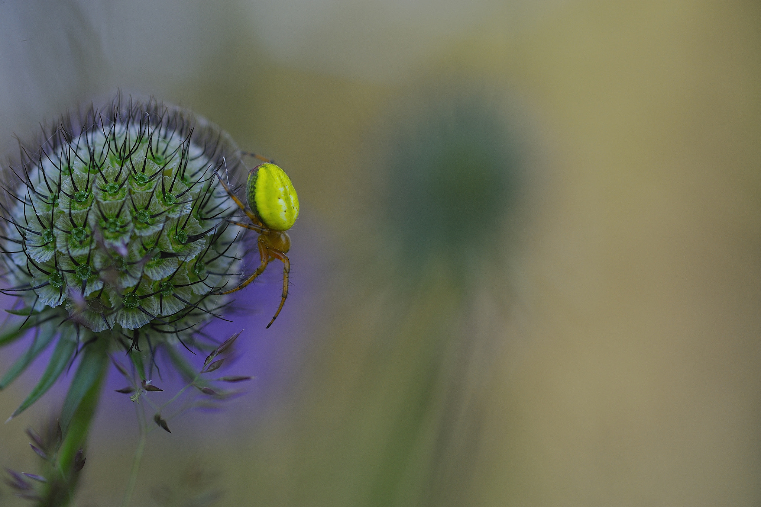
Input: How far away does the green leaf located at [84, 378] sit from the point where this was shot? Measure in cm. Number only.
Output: 4.6
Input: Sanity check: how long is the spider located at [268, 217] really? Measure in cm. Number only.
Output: 1.4
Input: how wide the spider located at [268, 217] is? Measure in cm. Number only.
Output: 0.6
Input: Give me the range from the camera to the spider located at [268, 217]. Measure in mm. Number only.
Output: 51
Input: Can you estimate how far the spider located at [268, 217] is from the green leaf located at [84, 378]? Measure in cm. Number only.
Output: 1.9
